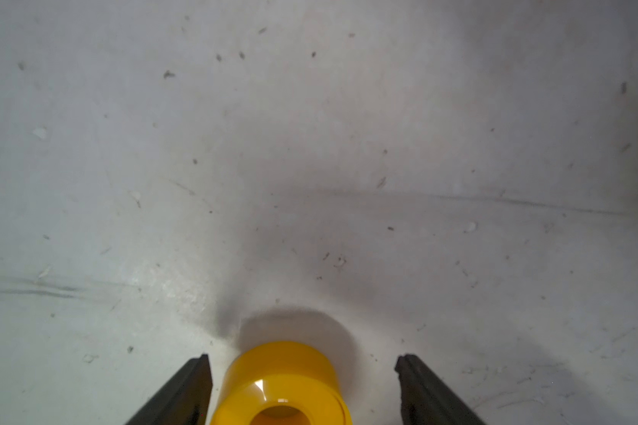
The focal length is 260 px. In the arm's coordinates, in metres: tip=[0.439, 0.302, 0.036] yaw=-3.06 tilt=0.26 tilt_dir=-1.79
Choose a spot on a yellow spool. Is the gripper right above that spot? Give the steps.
Yellow spool: at (288, 381)
Spot straight below the gripper: (301, 362)
Gap right in the image: about -0.005 m
Gap up in the image: about -0.005 m
Image right, in the arm's axes = (cos(yaw), sin(yaw)) = (cos(-3.06), sin(-3.06)) = (-0.997, -0.082)
Image up, in the arm's axes = (-sin(yaw), cos(yaw)) = (0.082, -0.997)
Move = gap right * image right + gap up * image up = -0.005 * (-0.997, -0.082) + (-0.005) * (0.082, -0.997) = (0.005, 0.005) m
New position = tip + move = (0.439, 0.302) + (0.005, 0.005) = (0.444, 0.307) m
Distance to move = sqrt(0.005^2 + 0.005^2) = 0.007 m
Lined up (within 0.02 m)? 0.007 < 0.02, so yes
